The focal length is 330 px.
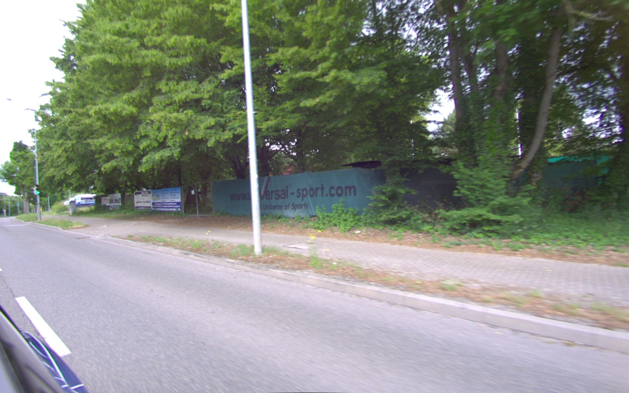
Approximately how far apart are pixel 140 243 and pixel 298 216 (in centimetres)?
590

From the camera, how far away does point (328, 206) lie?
12605mm

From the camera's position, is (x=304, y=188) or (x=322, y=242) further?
(x=304, y=188)

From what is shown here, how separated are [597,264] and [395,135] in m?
5.81

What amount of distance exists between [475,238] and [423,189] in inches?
168

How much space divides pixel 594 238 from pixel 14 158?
6244 cm

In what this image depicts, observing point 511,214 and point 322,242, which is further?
point 322,242

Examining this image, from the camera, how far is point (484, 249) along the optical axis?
7.21m

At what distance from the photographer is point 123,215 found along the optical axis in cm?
2828

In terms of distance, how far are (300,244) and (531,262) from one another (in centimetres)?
536

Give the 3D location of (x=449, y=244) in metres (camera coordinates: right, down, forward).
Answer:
(3.35, 1.14, 7.83)

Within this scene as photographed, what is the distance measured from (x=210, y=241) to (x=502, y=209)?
27.9ft

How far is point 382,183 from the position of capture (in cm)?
1179

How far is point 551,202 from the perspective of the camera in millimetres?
9992

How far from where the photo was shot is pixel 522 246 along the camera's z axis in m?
6.94

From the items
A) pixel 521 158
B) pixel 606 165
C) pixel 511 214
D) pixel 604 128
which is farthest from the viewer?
pixel 606 165

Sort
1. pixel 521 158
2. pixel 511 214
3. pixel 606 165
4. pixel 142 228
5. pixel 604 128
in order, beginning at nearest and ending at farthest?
pixel 511 214 < pixel 521 158 < pixel 604 128 < pixel 606 165 < pixel 142 228

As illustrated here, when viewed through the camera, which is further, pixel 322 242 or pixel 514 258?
pixel 322 242

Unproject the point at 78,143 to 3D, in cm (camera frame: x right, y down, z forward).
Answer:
(-1319, -289, 1866)

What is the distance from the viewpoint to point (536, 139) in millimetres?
8547

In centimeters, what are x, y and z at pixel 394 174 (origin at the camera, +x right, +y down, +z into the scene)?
(280, -67, 1073)

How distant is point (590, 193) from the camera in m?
10.8

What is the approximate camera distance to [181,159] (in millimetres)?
12895
